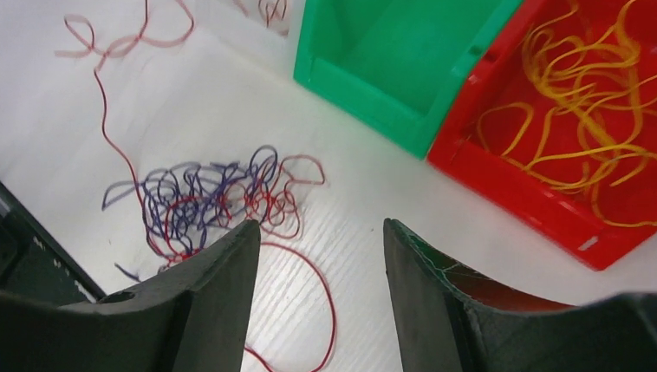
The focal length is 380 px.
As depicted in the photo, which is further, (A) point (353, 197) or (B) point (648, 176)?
(A) point (353, 197)

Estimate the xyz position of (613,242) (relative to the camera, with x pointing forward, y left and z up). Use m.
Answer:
(0.202, -0.153, -0.030)

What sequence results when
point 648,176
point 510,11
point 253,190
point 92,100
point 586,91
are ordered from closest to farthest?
point 648,176 < point 510,11 < point 586,91 < point 253,190 < point 92,100

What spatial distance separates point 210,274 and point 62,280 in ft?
1.045

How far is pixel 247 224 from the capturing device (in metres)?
0.135

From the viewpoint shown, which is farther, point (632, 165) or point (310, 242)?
point (310, 242)

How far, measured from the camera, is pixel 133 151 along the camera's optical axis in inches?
13.63

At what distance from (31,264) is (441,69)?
39.9 cm

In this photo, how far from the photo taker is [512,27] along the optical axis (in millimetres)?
212

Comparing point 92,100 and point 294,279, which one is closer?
point 294,279

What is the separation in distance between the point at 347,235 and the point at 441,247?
0.222 feet

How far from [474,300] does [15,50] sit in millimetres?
555

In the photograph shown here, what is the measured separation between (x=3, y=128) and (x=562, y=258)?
1.756ft

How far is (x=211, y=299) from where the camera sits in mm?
87

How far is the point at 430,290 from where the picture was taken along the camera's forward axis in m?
0.085

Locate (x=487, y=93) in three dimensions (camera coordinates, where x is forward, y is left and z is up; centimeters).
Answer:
(22.4, -9.5, 5.5)

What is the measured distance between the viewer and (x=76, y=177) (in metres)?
0.353

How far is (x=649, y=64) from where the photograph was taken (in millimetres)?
244

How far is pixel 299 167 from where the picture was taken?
0.304 metres

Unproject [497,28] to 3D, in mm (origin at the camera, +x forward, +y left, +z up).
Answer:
(214, -97, 91)

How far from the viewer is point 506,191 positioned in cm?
22.9

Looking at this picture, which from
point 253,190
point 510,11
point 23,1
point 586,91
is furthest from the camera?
point 23,1

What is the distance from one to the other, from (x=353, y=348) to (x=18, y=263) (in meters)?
0.316
